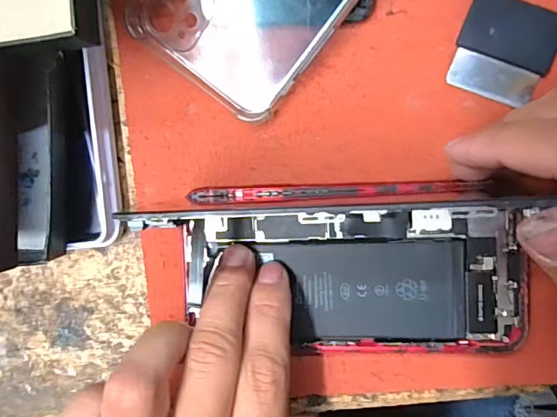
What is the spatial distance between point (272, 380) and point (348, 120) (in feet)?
0.372

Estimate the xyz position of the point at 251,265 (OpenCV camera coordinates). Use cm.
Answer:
(-1.2, 2.4, 20.8)

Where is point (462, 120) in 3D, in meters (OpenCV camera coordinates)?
(0.080, -0.039, 0.206)

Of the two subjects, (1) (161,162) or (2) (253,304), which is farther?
(1) (161,162)

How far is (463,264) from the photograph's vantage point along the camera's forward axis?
206 millimetres

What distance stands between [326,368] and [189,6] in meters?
0.172

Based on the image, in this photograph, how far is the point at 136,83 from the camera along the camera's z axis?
0.726 feet

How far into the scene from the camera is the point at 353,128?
0.212 meters

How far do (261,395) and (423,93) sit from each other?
14.2 cm

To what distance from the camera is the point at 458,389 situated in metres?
0.221

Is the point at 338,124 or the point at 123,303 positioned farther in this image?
the point at 123,303

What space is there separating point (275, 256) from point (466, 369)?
99mm

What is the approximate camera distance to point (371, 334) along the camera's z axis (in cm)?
21.5

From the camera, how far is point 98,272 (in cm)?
23.6

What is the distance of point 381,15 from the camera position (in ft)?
0.680

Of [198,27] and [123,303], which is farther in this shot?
[123,303]

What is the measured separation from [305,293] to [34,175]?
0.436 ft

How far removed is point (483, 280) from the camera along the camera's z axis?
20.6 centimetres

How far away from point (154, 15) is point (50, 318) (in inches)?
6.10

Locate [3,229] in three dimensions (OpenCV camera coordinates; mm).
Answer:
(-105, 8, 185)

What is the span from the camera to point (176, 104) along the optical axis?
0.721 ft
